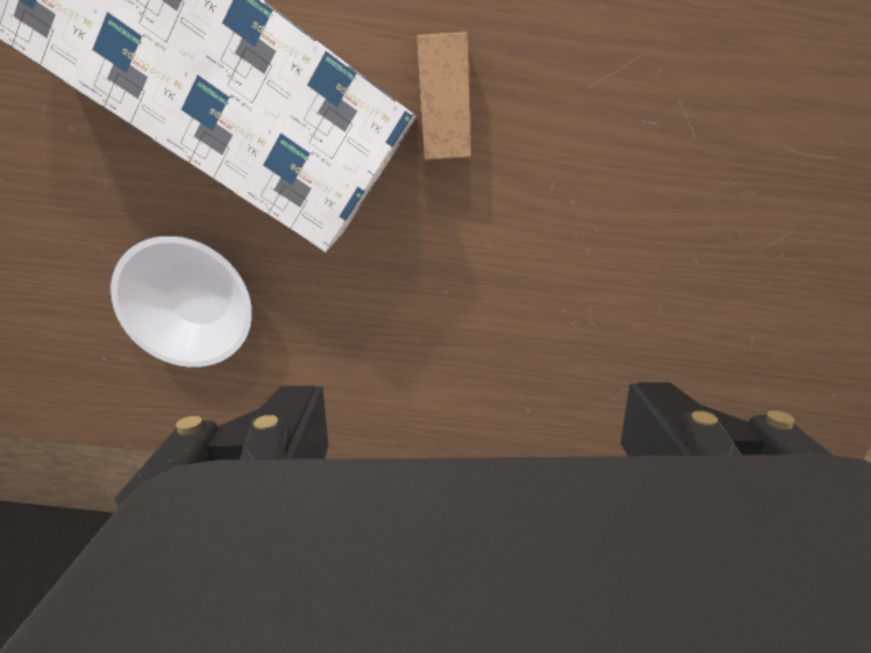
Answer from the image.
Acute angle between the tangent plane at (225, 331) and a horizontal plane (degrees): 49
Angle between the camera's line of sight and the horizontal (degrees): 68
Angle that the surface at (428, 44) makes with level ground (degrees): 0
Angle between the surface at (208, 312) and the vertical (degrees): 90
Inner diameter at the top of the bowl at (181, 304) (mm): 95
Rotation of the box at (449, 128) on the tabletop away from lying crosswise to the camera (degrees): 87
